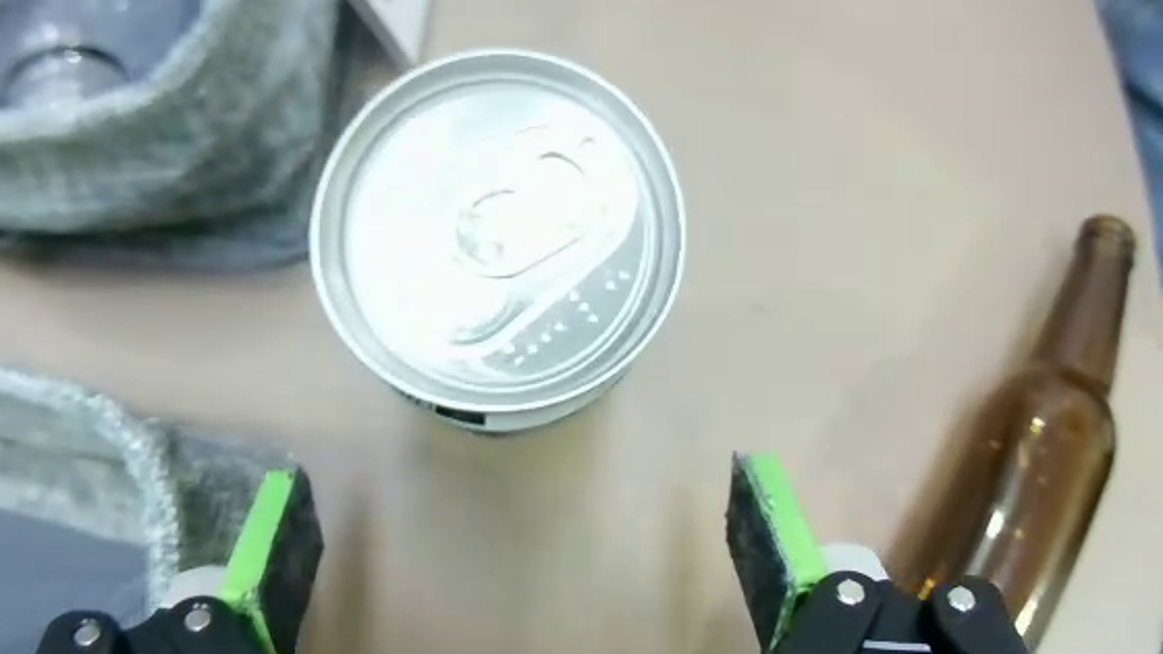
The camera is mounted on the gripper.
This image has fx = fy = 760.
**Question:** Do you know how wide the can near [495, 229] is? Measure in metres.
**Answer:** approx. 0.053 metres

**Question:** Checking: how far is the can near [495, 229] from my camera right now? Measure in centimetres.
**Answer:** approx. 10.6 centimetres

